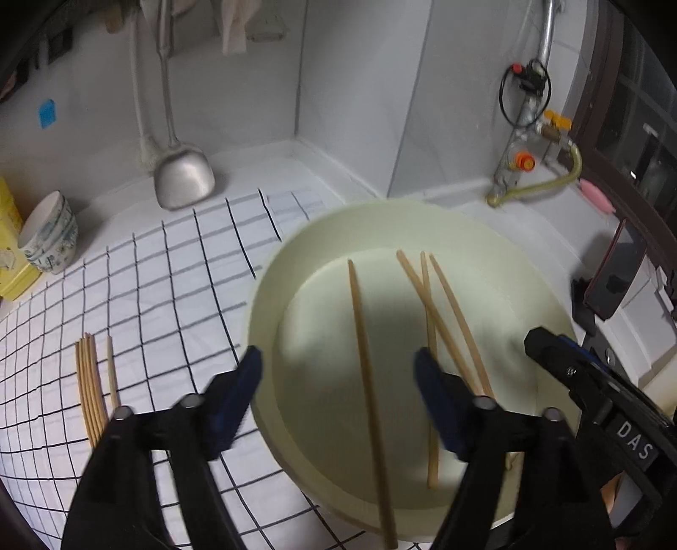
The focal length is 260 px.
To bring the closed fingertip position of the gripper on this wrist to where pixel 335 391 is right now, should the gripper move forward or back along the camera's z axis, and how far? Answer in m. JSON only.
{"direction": "forward", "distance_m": 0.053}

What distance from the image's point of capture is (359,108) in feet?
0.943

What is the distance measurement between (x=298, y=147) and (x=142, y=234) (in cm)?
31.4

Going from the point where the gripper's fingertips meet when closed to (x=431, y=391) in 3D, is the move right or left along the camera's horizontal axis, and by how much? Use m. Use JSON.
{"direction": "right", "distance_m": 0.036}

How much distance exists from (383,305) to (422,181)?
0.669ft

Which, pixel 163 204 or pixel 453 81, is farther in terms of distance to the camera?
pixel 163 204

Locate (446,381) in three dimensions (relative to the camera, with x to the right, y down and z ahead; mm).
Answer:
(39, 36, 84)

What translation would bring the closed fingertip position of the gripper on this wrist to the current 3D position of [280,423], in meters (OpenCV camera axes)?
(-0.038, 0.057, 0.018)

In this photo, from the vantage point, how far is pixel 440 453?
155 mm

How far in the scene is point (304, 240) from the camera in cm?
21.3

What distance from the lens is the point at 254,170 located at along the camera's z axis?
0.419 metres

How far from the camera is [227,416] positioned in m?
0.073

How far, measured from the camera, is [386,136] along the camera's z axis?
0.275 meters

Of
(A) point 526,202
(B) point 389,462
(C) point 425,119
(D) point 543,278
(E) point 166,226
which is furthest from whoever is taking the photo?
(A) point 526,202

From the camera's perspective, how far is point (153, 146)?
29.0 cm

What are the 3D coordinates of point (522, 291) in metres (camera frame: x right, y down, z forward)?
(0.203, 0.009, 0.235)

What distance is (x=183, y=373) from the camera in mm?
193

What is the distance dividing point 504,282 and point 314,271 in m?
0.213

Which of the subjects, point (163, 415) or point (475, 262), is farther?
point (475, 262)

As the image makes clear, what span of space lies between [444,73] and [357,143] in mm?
157

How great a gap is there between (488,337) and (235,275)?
272 millimetres

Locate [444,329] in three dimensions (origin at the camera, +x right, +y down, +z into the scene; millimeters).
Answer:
(99, 43, 226)

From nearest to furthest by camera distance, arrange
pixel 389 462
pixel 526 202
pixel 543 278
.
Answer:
pixel 389 462 → pixel 543 278 → pixel 526 202

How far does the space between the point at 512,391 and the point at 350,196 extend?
12.77 inches

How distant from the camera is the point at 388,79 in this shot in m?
0.226

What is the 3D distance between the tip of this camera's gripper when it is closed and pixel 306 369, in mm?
73

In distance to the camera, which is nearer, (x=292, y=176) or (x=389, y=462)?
(x=389, y=462)
